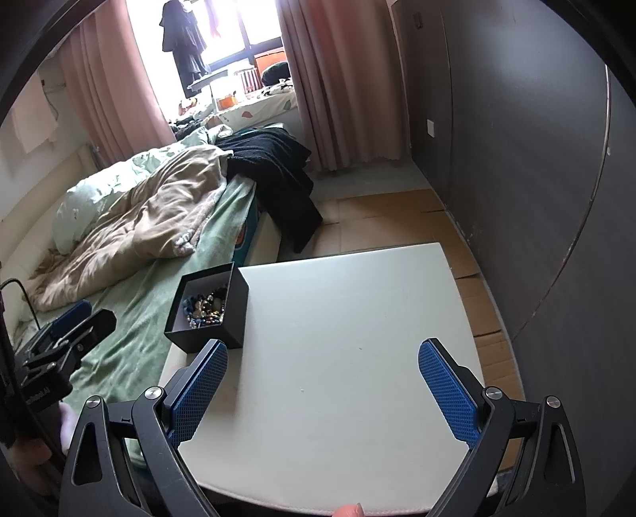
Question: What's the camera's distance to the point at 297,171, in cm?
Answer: about 113.8 centimeters

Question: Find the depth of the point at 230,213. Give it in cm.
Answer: about 64.4 centimeters

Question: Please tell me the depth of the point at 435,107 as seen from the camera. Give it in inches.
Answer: about 35.1 inches

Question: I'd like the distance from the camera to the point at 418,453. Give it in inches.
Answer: about 7.2 inches

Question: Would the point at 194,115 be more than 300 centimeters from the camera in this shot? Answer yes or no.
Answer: no

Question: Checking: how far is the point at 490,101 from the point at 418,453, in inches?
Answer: about 34.2 inches

